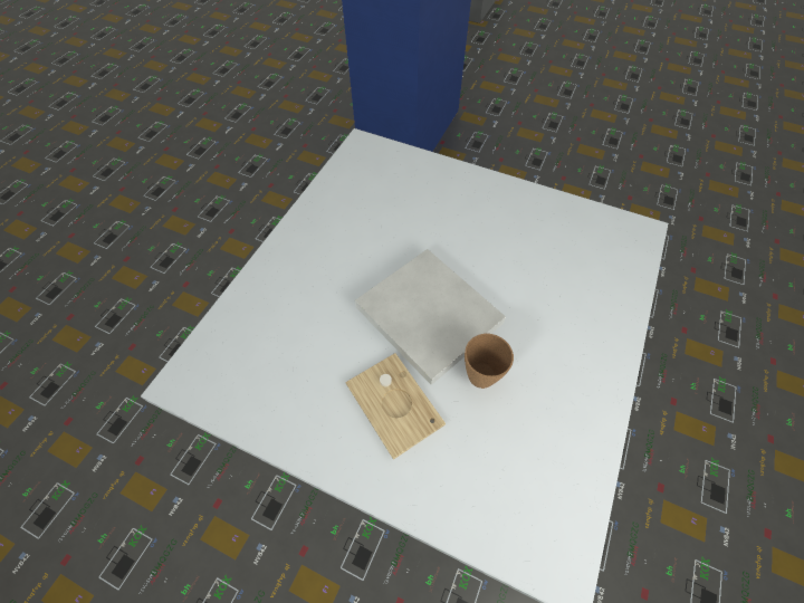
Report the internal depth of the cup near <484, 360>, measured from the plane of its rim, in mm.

81

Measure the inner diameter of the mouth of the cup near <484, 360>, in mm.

74

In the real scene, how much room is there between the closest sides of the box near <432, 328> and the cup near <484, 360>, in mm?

15

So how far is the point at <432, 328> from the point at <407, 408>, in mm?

150

